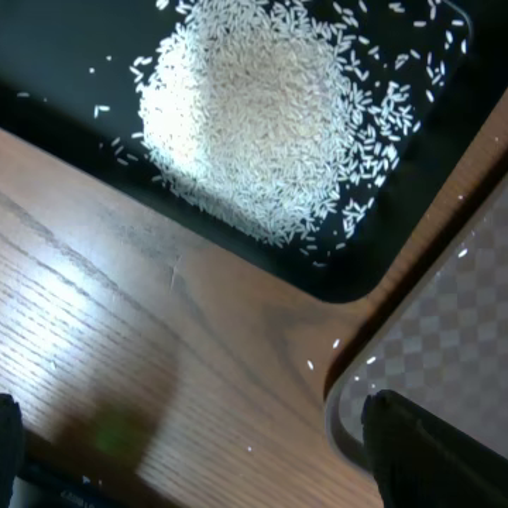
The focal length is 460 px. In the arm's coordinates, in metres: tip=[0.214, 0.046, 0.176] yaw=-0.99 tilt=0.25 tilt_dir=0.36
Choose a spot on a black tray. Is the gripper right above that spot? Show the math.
Black tray: at (14, 76)
Going straight down, the gripper lands at: (170, 243)
Error right in the picture ≈ -0.087 m
Error up in the picture ≈ 0.094 m
Picture right, in the arm's axes = (cos(yaw), sin(yaw)) = (cos(-0.99), sin(-0.99)) = (0.549, -0.836)
Picture up, in the arm's axes = (-sin(yaw), cos(yaw)) = (0.836, 0.549)
Move = error right × picture right + error up × picture up = -0.087 × (0.549, -0.836) + 0.094 × (0.836, 0.549) = (0.031, 0.124) m
Target = tip + move = (0.214, 0.046) + (0.031, 0.124) = (0.245, 0.170) m
Distance to move = √(0.031² + 0.124²) = 0.128 m
Lined up (within 0.02 m)? 0.128 ≥ 0.02, so no
